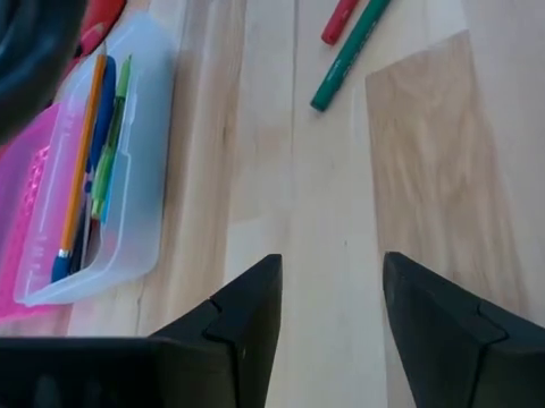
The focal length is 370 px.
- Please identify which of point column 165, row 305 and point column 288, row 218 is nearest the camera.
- point column 288, row 218
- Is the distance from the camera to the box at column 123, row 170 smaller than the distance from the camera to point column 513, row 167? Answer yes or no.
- no
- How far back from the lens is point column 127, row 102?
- 25.6 centimeters
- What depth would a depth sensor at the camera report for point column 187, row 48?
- 31.0 centimeters
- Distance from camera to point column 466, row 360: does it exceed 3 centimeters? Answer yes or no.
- yes
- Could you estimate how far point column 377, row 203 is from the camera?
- 14.5 centimeters
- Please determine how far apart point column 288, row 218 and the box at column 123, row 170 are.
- 12.2 centimeters
